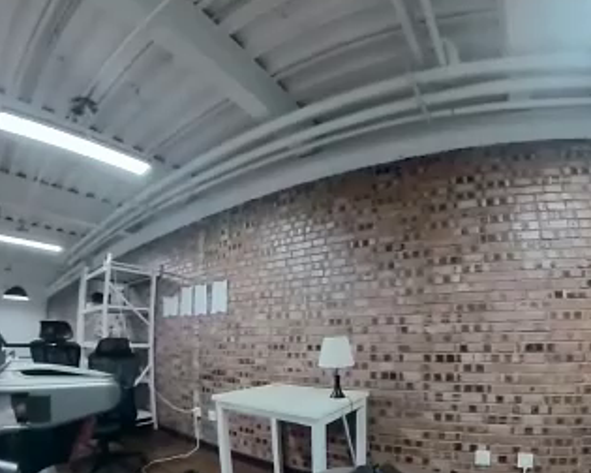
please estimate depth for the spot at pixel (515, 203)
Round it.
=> Relative to the camera, the spot at pixel (515, 203) sits at a depth of 1.4 m.
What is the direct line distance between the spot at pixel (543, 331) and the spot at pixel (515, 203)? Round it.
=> The segment joining the spot at pixel (543, 331) and the spot at pixel (515, 203) has a length of 0.8 m.
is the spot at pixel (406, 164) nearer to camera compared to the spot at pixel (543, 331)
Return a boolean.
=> false
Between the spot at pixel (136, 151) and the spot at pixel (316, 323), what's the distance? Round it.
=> The estimated distance from the spot at pixel (316, 323) to the spot at pixel (136, 151) is 2.7 m.
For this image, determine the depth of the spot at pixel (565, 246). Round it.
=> The spot at pixel (565, 246) appears at a camera distance of 1.2 m.
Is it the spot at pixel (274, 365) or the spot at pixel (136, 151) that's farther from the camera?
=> Of the spot at pixel (274, 365) and the spot at pixel (136, 151), the more remote from the camera is the spot at pixel (136, 151).
